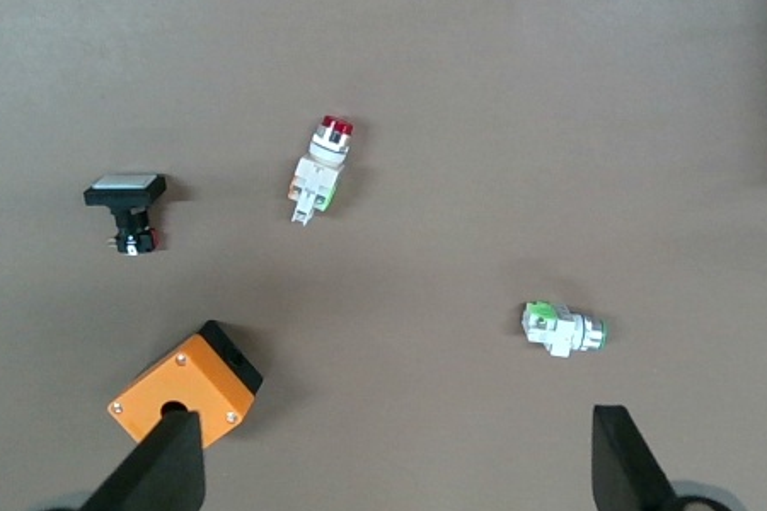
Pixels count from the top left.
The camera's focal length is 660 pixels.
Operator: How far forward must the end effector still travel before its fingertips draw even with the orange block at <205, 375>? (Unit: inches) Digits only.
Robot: 12.6
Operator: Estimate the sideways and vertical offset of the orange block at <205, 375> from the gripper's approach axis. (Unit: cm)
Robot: 16.9 left, 11.7 down
